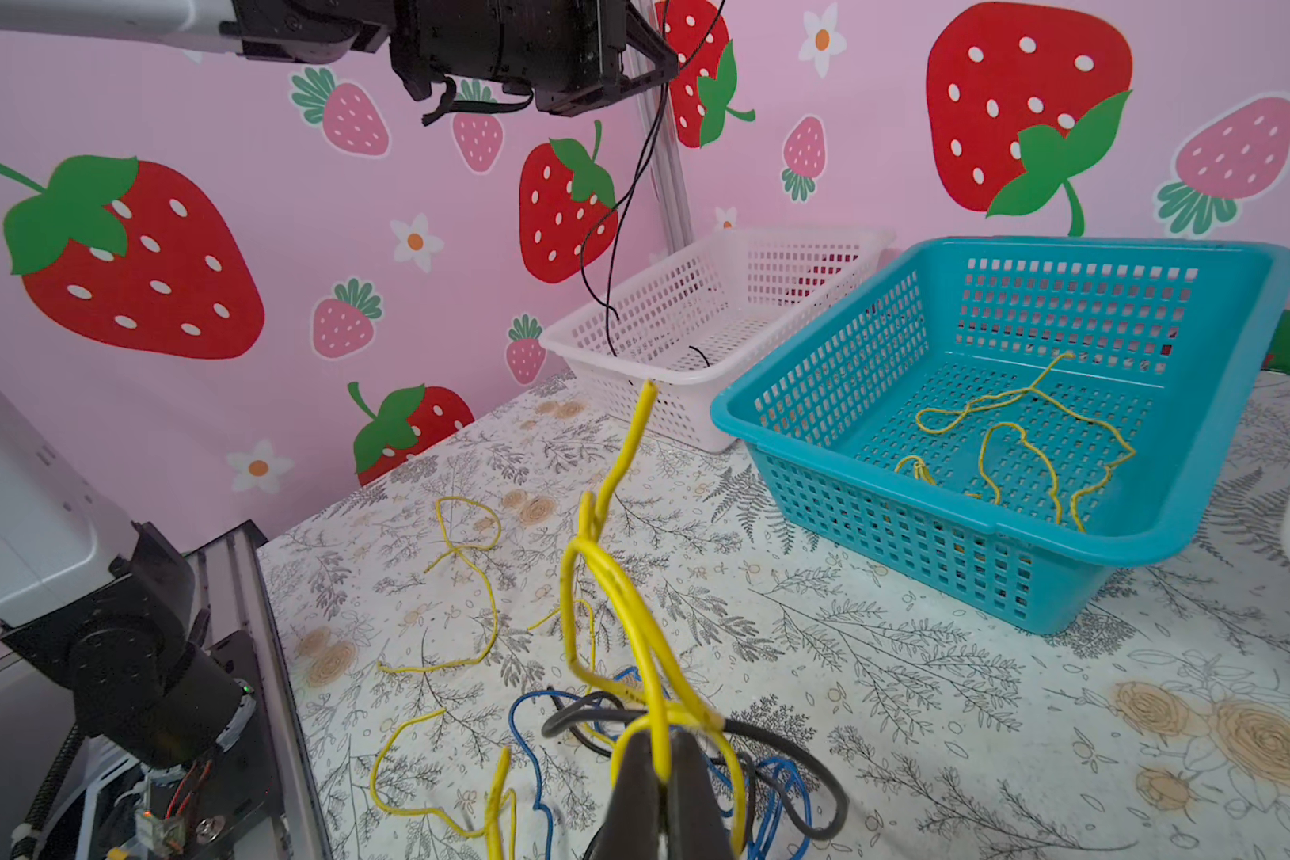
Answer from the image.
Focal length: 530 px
Teleop here, how wide is the blue basket at (1162, 314) so I can set the jaws in centimetres? Answer in a sentence.
=> The real width of the blue basket at (1162, 314) is roughly 27.0 cm.
What's the depth to the blue basket at (1162, 314) in centimetres? Answer in a sentence.
=> The blue basket at (1162, 314) lies at roughly 42.6 cm from the camera.
how far the blue basket at (1162, 314) from the white basket at (729, 294)
Measure in centimetres. Answer in a sentence.
=> A string stretched from the blue basket at (1162, 314) to the white basket at (729, 294) would measure 46.7 cm.
